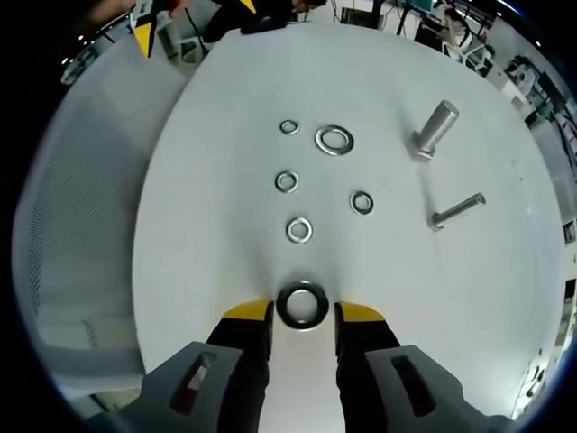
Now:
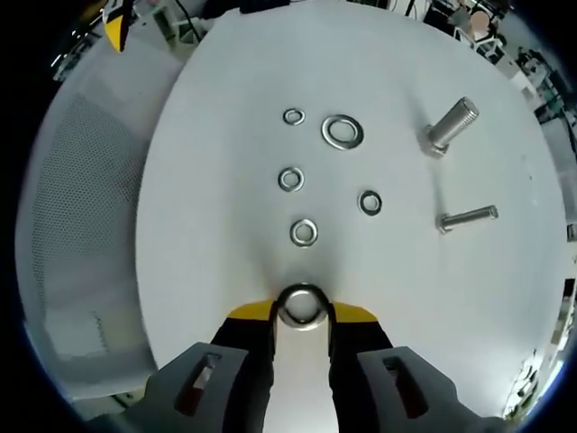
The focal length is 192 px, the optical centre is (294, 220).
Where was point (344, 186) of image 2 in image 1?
[337, 187]
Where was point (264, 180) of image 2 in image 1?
[262, 183]
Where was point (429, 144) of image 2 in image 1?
[416, 150]
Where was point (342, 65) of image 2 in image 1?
[333, 81]
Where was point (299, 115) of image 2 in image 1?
[294, 126]
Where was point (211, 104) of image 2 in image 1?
[213, 115]
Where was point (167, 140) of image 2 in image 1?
[169, 147]
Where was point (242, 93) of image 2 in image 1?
[241, 106]
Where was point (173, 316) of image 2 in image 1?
[166, 317]
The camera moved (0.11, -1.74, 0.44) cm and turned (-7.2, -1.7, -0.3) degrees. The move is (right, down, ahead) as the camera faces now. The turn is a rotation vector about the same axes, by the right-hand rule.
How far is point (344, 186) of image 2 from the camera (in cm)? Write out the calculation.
Same point in image 1: (337, 187)
Lens distortion: small
Without the rotation = (337, 187) rotated by (7.2, 1.7, 0.3) degrees = (345, 161)
Shift in y = 161 - 186 = -25 px
Pixels from centre = 161 - 220 = -59 px
Depth = (focal length * move down - pixels from centre * move ahead) / shift = (192 * (-1.74) - (-59) * 0.44) / (-25) = (-334.08 - (-25.96)) / (-25) = -308.12 / (-25) = 12.3 cm
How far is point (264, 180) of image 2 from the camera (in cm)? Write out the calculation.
Same point in image 1: (262, 183)
Lens distortion: small
Without the rotation = (262, 183) rotated by (7.2, 1.7, 0.3) degrees = (267, 157)
Shift in y = 157 - 180 = -23 px
Pixels from centre = 157 - 220 = -63 px
Depth = (focal length * move down - pixels from centre * move ahead) / shift = (192 * (-1.74) - (-63) * 0.44) / (-23) = (-334.08 - (-27.72)) / (-23) = -306.36 / (-23) = 13.3 cm
